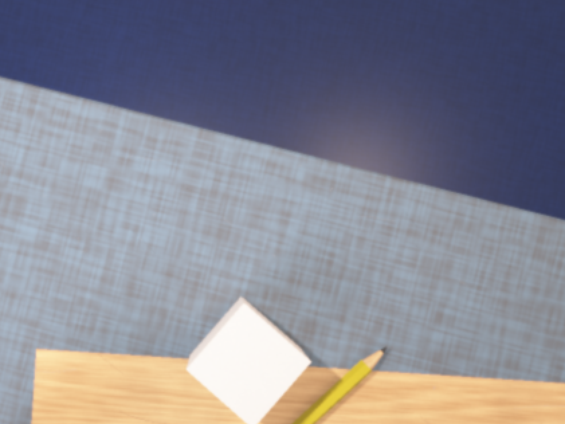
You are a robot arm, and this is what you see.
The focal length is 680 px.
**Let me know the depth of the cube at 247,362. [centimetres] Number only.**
43.2

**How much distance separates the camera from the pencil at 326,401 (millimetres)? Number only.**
481

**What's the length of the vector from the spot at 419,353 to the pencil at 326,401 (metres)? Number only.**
0.075

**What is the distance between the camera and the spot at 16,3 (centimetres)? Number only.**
137.1

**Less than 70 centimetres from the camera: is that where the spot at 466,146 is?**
nope

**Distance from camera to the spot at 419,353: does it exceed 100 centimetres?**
nope

